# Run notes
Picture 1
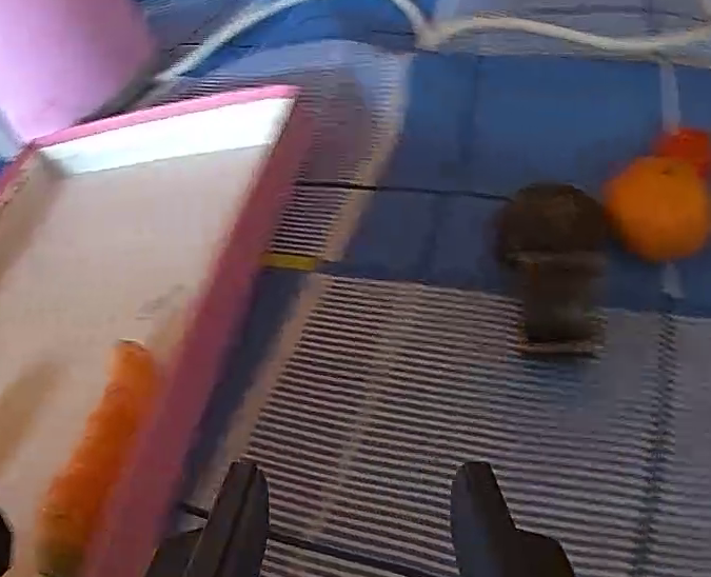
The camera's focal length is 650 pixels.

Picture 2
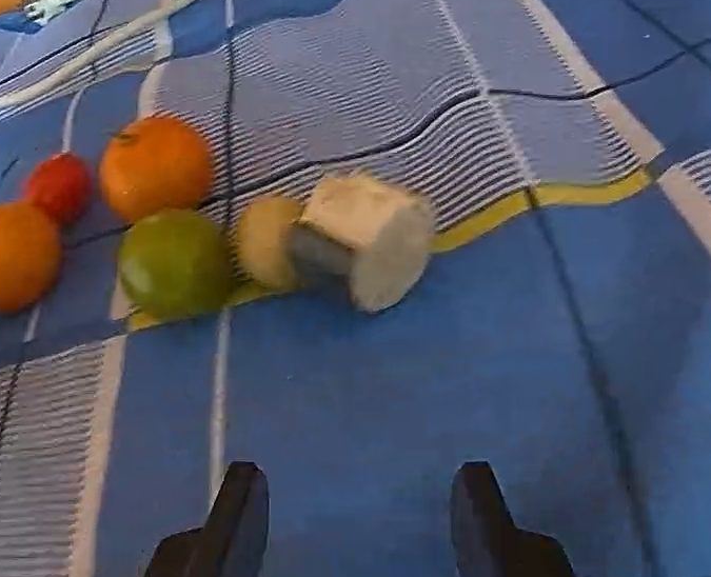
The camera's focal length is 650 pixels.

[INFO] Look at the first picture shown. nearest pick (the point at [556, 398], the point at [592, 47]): point at [556, 398]
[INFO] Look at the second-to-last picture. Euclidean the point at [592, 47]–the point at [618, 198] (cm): 12.1
